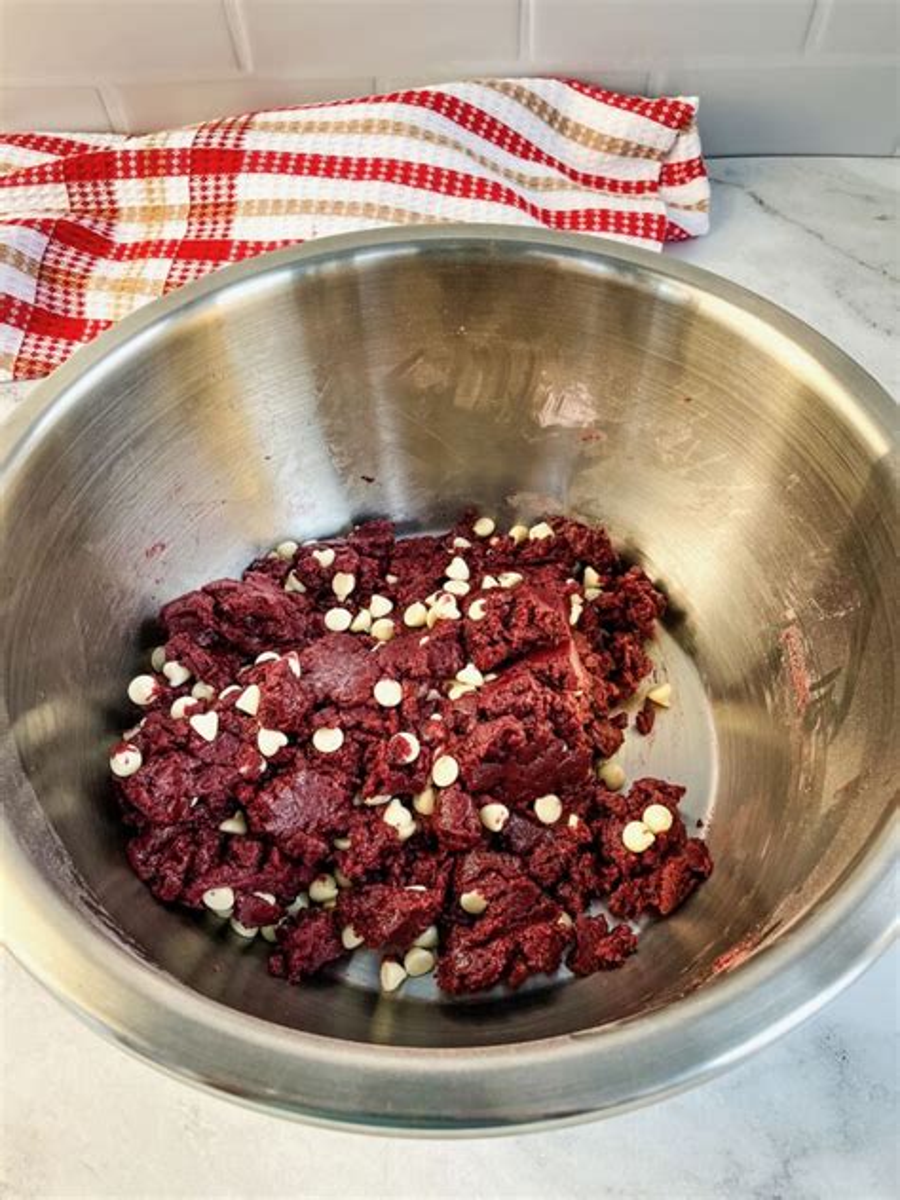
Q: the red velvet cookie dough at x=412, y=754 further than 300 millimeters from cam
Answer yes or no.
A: Yes.
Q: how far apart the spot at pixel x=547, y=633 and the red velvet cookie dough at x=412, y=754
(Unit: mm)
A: 63 millimeters.
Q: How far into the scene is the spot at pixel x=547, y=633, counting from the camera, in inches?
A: 19.2 inches.
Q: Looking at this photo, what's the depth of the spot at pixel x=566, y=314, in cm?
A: 50.3 centimeters.
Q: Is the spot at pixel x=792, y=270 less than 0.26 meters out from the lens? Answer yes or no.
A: No.
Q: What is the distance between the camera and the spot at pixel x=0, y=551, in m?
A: 0.433 meters.
